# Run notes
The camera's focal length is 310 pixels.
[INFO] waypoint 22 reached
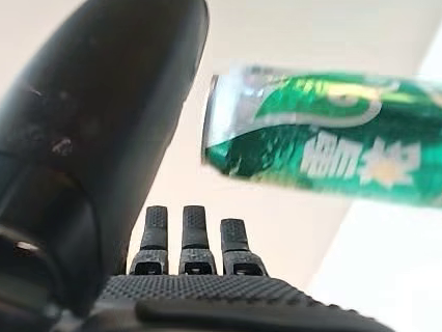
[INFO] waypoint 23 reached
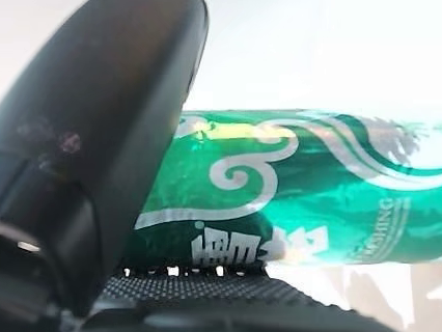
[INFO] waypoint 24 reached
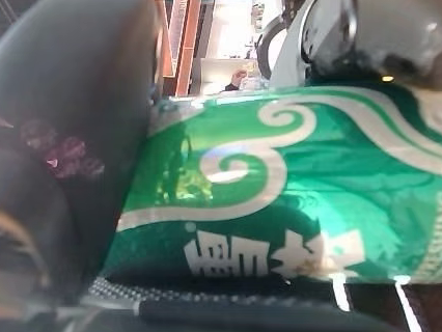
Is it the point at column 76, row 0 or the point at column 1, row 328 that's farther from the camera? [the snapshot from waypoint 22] I'd go with the point at column 76, row 0.
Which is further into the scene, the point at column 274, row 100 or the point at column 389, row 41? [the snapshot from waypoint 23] The point at column 274, row 100 sits farther back.
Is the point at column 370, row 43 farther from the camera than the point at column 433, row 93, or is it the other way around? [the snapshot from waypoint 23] Farther: the point at column 370, row 43
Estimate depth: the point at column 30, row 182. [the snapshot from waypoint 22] I'd say 44 millimeters.
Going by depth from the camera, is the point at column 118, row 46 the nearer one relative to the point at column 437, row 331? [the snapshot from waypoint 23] Yes
